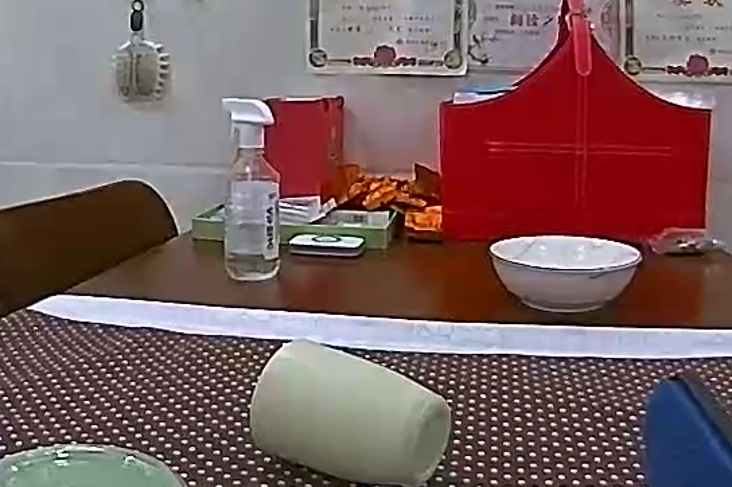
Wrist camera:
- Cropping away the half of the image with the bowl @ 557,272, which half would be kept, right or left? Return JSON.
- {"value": "left"}
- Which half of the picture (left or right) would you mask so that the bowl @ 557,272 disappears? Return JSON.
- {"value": "right"}
